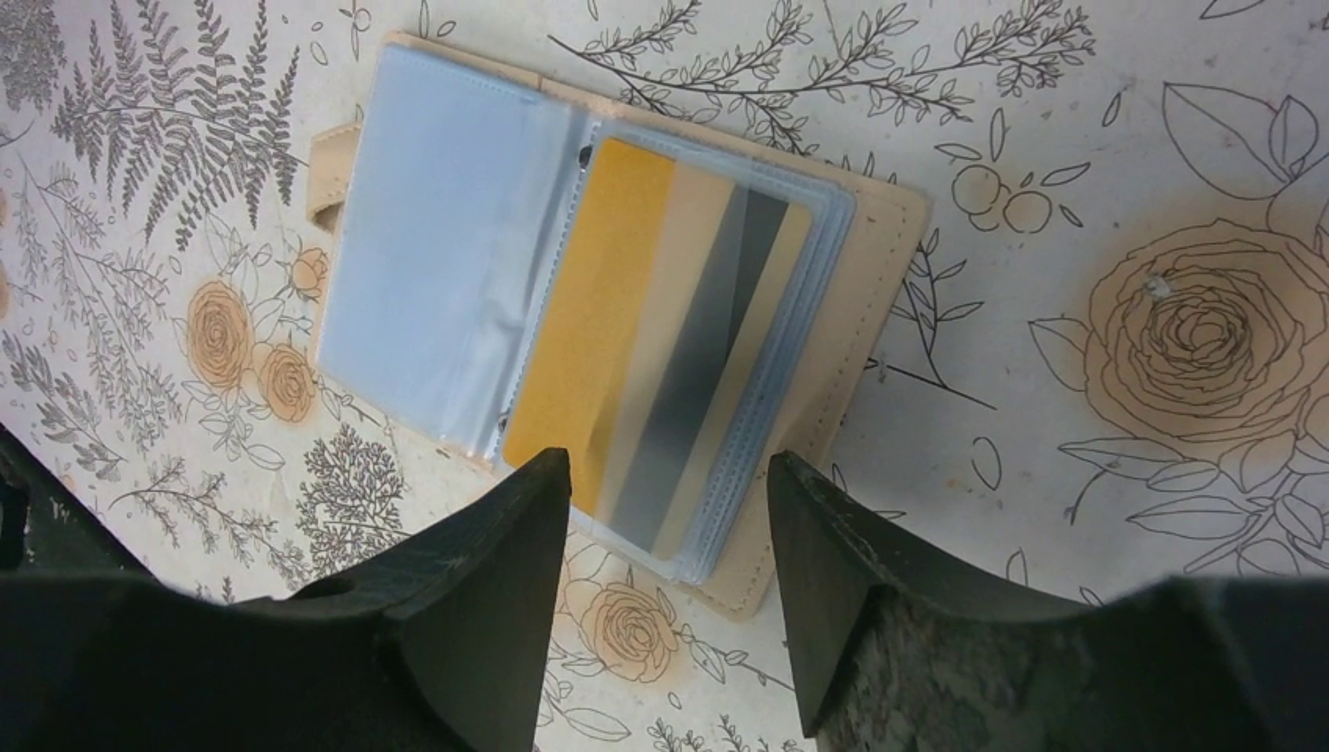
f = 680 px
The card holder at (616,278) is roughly 0.10 m across.
